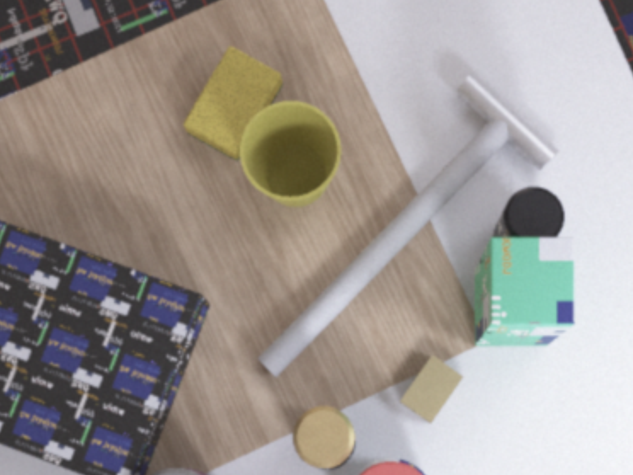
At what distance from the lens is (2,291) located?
143.9cm

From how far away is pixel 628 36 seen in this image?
2458 millimetres

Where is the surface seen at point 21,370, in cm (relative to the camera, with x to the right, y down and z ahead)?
(-26.2, 11.8, 142.7)

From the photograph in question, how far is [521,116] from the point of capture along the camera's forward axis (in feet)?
4.977

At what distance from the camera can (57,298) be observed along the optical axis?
143.6cm

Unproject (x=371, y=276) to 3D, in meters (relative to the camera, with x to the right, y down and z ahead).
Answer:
(0.052, 0.037, 1.500)

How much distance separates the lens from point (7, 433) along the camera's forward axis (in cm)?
141.9

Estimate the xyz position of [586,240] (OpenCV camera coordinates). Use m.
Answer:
(0.255, 0.003, 1.518)

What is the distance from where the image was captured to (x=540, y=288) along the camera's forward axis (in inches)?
51.35

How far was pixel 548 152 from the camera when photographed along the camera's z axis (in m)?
1.505

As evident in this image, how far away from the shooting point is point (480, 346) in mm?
1506

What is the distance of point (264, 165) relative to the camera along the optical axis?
5.000 ft
